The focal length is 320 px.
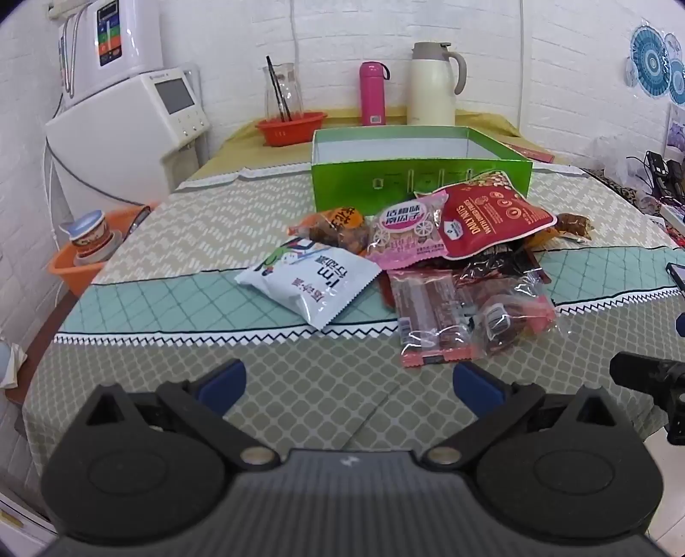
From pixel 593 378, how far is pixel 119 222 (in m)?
0.948

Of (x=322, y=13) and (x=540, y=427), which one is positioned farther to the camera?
(x=322, y=13)

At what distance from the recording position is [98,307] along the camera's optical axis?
0.870ft

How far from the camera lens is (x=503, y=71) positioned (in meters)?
0.719

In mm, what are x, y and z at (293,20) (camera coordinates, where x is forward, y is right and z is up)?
(631, -161, 714)

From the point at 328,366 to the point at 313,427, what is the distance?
46 millimetres

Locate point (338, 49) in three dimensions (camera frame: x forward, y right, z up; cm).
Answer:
(69.5, -4.1, 63.9)

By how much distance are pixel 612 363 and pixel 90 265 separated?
0.821m

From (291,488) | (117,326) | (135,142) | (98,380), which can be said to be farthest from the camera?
(135,142)

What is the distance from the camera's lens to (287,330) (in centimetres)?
23.4

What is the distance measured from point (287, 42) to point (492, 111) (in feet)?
2.076

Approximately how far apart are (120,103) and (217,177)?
1.220 ft

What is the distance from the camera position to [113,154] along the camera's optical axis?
590mm

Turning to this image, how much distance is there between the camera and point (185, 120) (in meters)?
0.649

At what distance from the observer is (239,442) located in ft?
0.204

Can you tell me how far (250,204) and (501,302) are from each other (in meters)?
0.362

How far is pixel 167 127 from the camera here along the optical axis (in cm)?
58.2

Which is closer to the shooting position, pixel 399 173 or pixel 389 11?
pixel 399 173

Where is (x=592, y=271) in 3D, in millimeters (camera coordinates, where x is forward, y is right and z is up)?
(270, 255, 14)

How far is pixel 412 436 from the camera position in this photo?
0.159 meters

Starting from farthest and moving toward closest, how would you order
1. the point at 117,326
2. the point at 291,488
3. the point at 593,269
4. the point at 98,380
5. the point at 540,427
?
1. the point at 593,269
2. the point at 117,326
3. the point at 98,380
4. the point at 540,427
5. the point at 291,488

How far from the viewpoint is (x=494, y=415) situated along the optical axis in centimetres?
7.3

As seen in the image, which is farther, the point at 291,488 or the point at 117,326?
the point at 117,326
